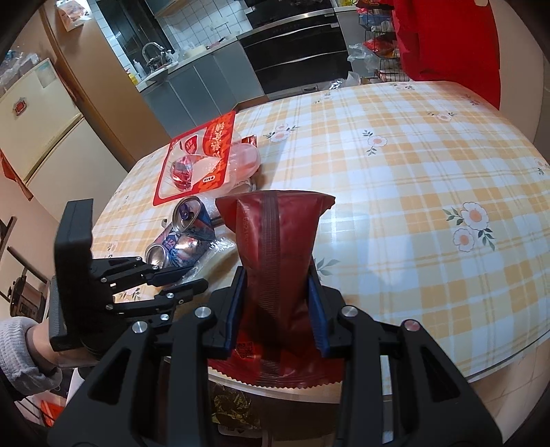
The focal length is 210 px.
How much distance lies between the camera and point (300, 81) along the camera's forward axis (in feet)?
5.56

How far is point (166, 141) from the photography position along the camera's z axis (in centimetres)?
114.5

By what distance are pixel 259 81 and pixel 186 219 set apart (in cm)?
203.6

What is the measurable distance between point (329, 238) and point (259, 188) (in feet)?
0.44

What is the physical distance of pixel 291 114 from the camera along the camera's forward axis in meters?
0.42

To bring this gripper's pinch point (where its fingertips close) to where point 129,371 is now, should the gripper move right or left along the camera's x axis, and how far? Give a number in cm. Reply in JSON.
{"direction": "left", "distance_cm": 4.7}

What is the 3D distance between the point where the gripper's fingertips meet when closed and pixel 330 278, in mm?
75

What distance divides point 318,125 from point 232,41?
1.88m

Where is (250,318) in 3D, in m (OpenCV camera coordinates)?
(-0.013, 0.050, 0.099)

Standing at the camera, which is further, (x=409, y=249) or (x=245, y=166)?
(x=245, y=166)

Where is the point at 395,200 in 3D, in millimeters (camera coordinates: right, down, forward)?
(132, -22, 206)

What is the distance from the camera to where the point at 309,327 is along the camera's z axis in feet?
0.32

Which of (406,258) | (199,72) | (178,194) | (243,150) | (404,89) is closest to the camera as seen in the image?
(406,258)

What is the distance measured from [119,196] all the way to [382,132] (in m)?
0.76

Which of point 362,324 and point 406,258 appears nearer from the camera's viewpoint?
point 362,324

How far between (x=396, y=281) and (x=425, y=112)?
1.074 feet

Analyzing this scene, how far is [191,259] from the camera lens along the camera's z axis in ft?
0.82

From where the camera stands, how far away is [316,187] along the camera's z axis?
0.852ft

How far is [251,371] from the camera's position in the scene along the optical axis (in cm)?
8.9

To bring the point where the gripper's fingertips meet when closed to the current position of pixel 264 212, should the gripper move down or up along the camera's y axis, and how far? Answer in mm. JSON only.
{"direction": "up", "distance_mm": 40}

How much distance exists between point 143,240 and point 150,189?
19.0 cm

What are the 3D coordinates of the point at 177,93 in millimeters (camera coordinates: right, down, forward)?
(-742, -958, 1264)

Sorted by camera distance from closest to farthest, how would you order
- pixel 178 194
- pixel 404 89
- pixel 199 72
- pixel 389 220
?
pixel 389 220, pixel 178 194, pixel 404 89, pixel 199 72

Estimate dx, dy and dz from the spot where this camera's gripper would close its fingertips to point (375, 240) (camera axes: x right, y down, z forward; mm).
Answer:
(96, -17, 60)

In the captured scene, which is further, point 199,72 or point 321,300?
point 199,72

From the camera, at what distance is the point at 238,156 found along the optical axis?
0.908 feet

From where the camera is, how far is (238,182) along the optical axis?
275mm
